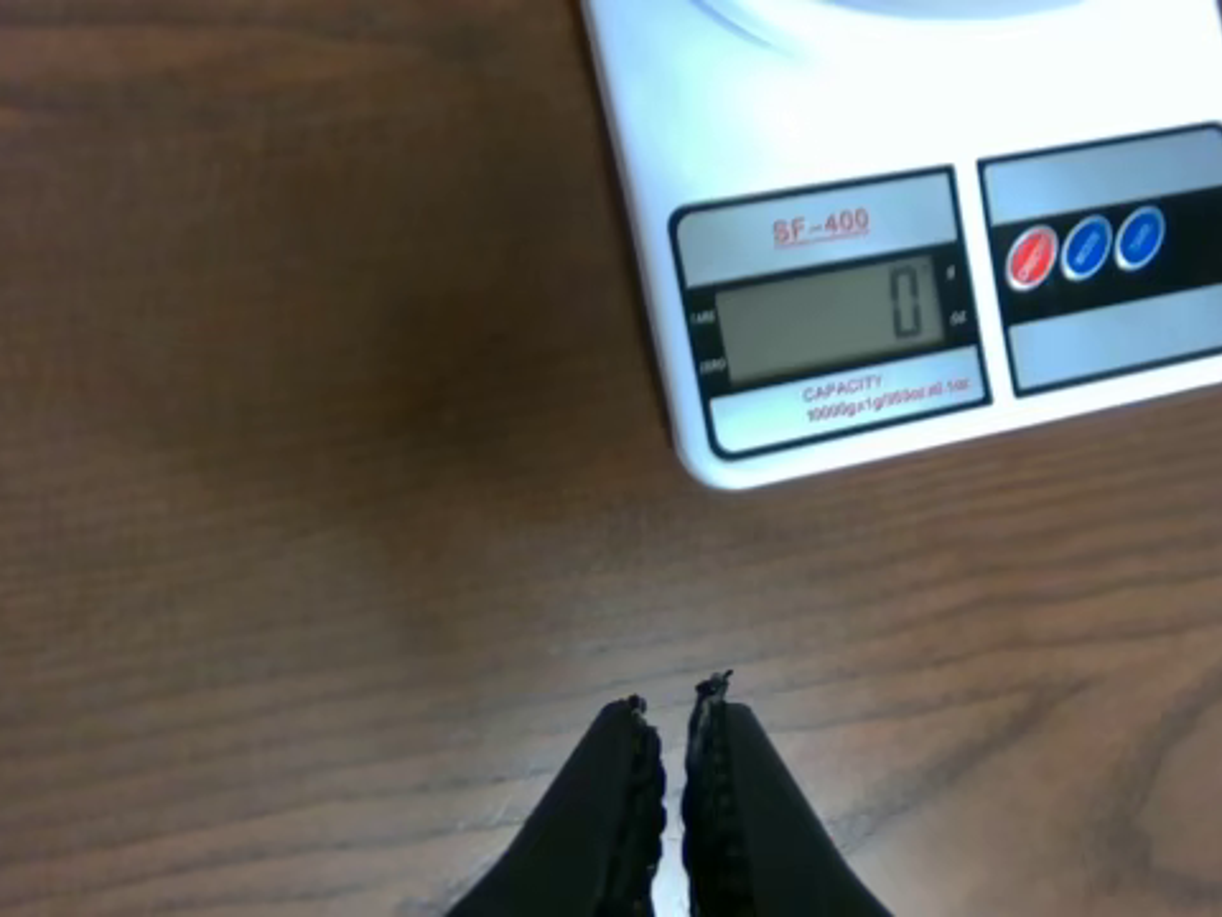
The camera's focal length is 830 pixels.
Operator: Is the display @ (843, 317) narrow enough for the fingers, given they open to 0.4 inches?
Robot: nope
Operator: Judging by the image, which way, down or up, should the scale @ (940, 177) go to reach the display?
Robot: down
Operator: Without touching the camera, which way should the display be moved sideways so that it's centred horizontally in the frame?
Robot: left
